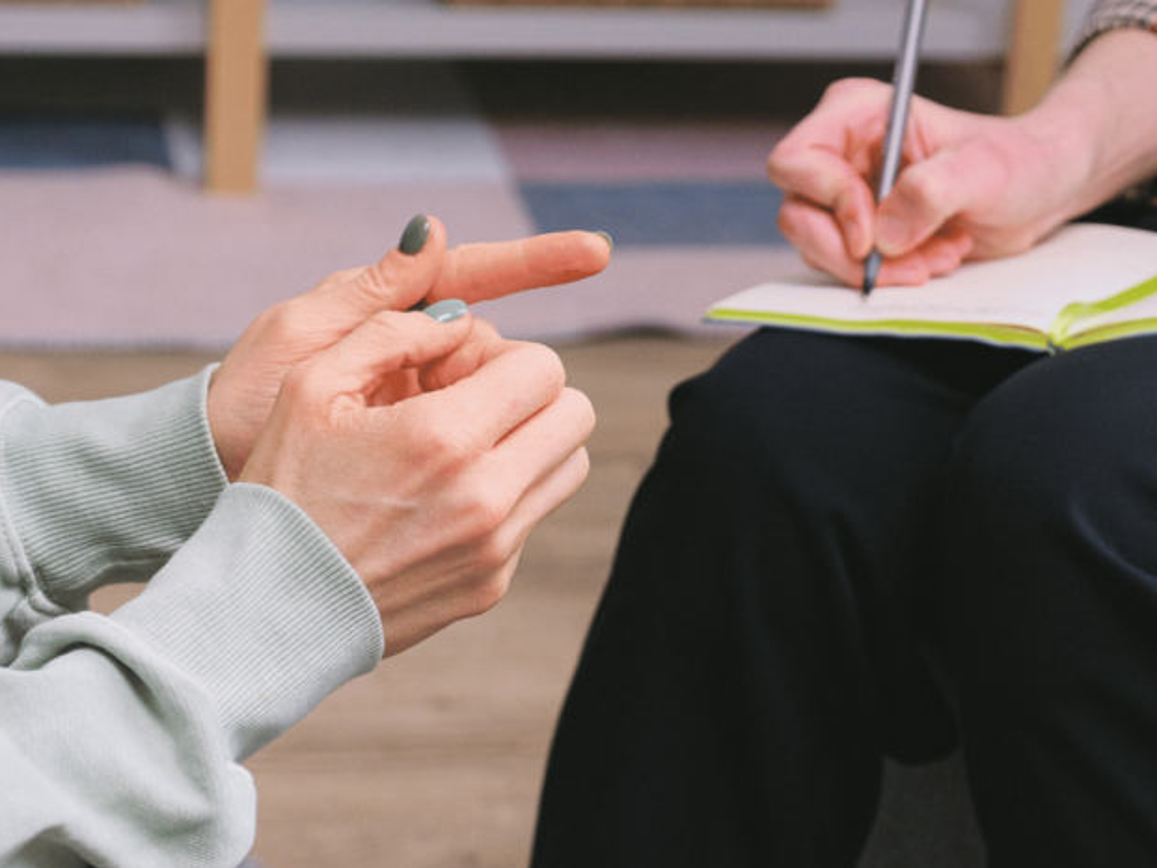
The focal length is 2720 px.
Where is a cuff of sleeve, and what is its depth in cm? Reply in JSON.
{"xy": [259, 615], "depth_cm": 83.5}
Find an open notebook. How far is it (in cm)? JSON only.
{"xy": [1143, 295], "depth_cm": 113.9}
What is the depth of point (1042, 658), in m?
1.006
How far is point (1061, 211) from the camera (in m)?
1.208
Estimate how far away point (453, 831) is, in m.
1.460
